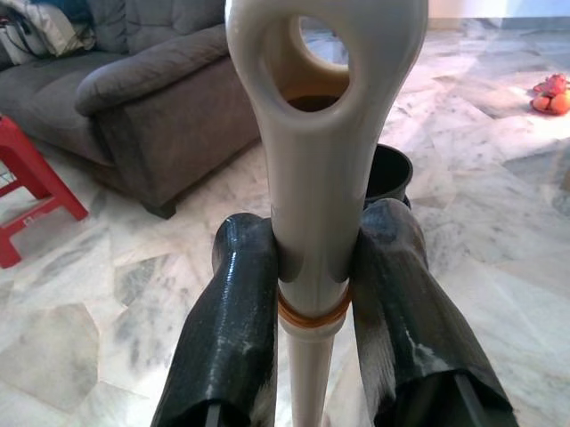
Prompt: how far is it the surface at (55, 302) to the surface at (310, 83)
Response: 128.6 cm

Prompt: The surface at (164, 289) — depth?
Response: 107.8 cm

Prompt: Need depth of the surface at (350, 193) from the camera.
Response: 7.4 cm

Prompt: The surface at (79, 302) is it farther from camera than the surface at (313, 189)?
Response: Yes

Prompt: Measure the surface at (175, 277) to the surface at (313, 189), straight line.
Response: 111.3 cm

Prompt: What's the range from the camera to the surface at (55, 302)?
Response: 110.5 cm

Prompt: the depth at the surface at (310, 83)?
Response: 7.1 cm

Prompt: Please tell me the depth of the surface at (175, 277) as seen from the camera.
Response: 111.0 cm

